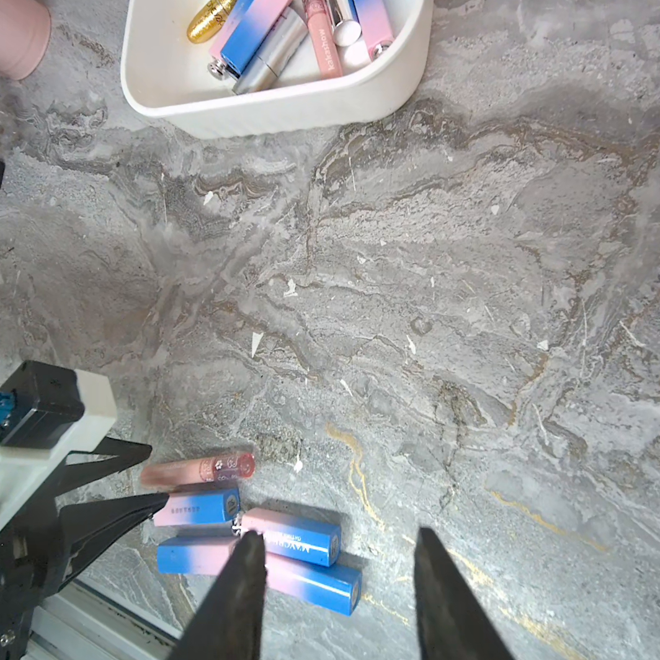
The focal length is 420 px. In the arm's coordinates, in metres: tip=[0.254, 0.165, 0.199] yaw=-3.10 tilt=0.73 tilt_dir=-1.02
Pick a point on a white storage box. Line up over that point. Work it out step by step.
White storage box: at (169, 87)
Going straight down, the gripper lands at: (462, 448)
Offset right in the image ≈ -0.233 m
Offset up in the image ≈ 0.275 m
Image right, in the arm's axes = (cos(yaw), sin(yaw)) = (cos(-3.10), sin(-3.10)) = (-0.999, -0.042)
Image up, in the arm's axes = (-sin(yaw), cos(yaw)) = (0.042, -0.999)
Move = offset right × image right + offset up × image up = -0.233 × (-0.999, -0.042) + 0.275 × (0.042, -0.999) = (0.244, -0.265) m
Goal = tip + move = (0.254, 0.165) + (0.244, -0.265) = (0.498, -0.100) m
Distance to move = √(0.244² + (-0.265)²) = 0.360 m
Lined up to begin with (within 0.02 m)? 0.360 ≥ 0.02, so no
